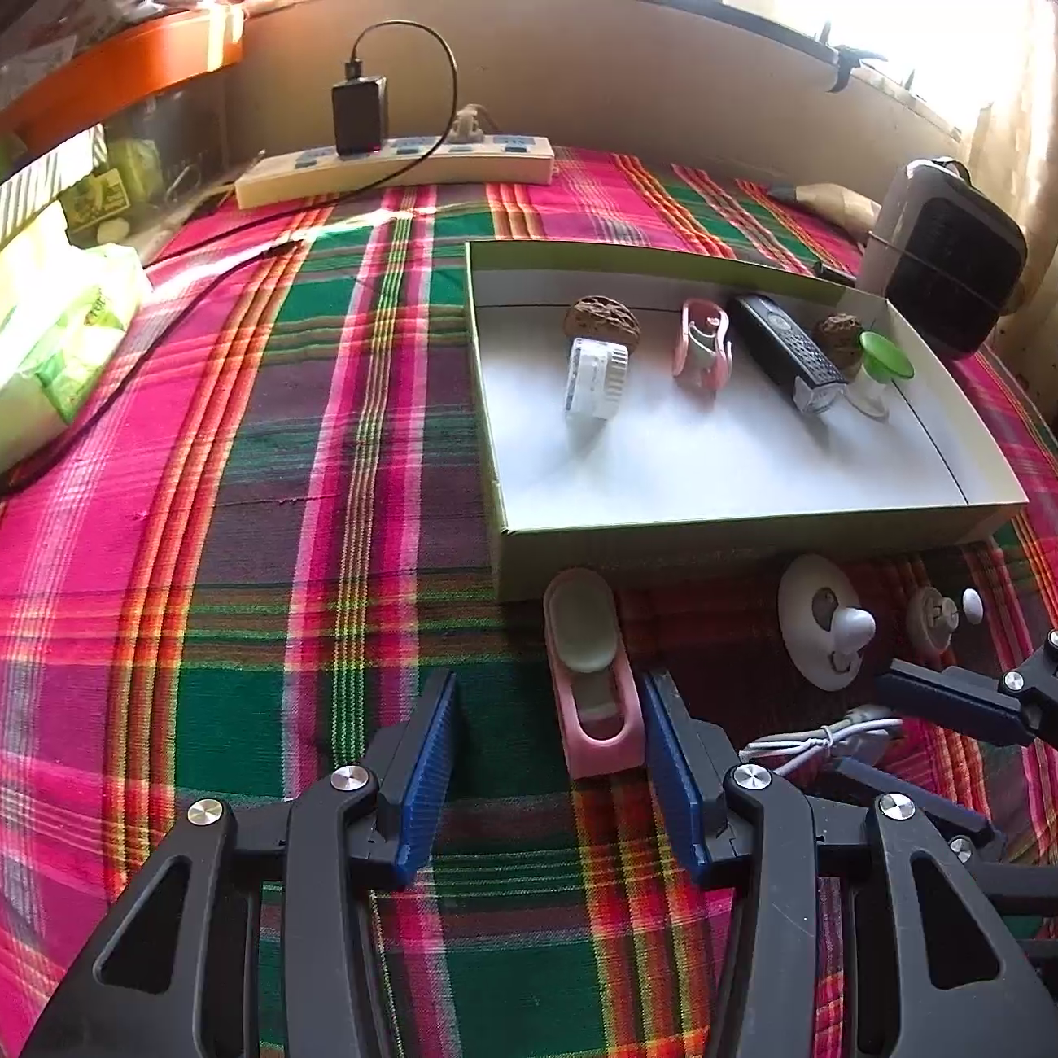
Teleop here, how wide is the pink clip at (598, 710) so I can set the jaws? 1.8 cm
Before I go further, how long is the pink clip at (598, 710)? 5.0 cm
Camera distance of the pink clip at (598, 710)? 11.3 cm
